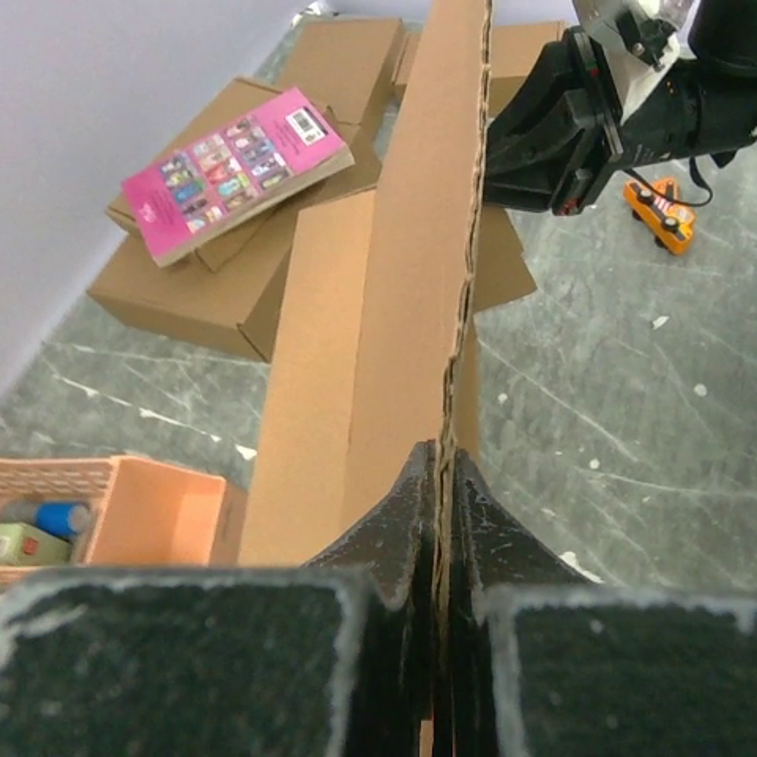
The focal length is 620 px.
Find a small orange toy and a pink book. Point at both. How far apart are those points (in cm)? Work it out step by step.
Small orange toy: at (671, 221), depth ≈ 54.8 cm
Pink book: at (283, 149), depth ≈ 57.0 cm
Gap in the image plane ≈ 35.9 cm
Depth gap = 57.0 - 54.8 = 2.2 cm
Total distance = sqrt(gap in the image plane^2 + depth gap^2) = sqrt(35.9^2 + 2.2^2) = 36.0 cm
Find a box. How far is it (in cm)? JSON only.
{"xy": [518, 46], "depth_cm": 66.0}
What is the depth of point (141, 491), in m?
0.47
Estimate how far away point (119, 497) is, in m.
0.45
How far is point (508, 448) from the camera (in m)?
0.50
